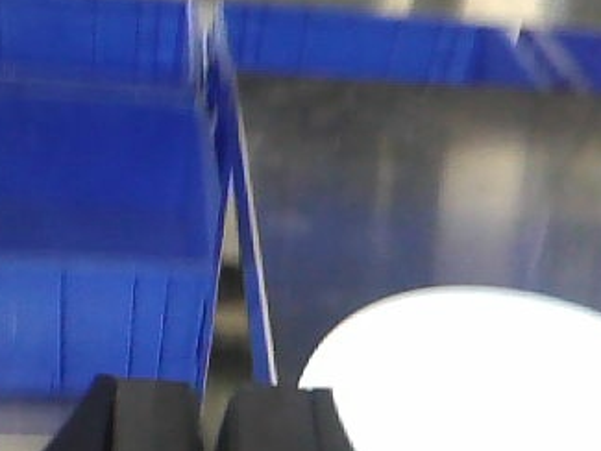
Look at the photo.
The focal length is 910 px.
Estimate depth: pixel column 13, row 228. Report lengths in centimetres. 102.0 cm
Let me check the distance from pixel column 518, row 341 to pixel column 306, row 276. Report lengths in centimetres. 9.7 cm
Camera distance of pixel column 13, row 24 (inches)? 49.7 in
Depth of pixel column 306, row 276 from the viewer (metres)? 0.431 m
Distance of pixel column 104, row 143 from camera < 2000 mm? Yes
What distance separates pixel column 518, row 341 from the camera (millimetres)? 403 mm
